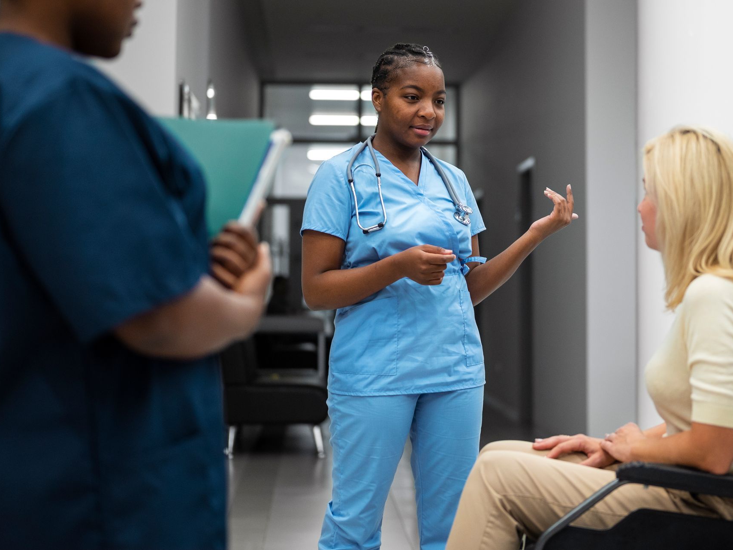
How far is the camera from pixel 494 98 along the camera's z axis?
7638 millimetres

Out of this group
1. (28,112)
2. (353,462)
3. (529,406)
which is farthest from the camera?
(529,406)

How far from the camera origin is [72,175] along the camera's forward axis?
64 centimetres

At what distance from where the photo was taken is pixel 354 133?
33.0 feet

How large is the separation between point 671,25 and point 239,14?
3.86m

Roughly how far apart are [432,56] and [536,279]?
433 cm

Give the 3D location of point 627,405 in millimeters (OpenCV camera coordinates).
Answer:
(1579, 788, 4451)

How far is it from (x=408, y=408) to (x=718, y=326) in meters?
0.68

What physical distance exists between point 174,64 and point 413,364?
2.25 meters

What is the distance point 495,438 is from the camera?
5.52 m

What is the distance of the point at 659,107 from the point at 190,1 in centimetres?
258

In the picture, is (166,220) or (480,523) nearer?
(166,220)

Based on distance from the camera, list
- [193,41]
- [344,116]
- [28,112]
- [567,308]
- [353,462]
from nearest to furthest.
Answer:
[28,112]
[353,462]
[193,41]
[567,308]
[344,116]

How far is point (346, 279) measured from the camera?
1.62 m

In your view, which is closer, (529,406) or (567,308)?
(567,308)

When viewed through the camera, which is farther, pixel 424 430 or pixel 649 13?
pixel 649 13

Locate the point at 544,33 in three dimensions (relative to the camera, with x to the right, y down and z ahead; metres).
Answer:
(1.35, -1.83, 5.59)

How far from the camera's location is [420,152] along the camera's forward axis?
190cm

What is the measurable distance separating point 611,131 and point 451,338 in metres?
3.24

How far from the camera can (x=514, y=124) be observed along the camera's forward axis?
6661mm

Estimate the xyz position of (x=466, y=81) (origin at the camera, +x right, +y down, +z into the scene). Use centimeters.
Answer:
(128, -247, 941)

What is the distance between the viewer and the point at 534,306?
19.8 feet

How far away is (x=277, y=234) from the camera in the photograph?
941 cm
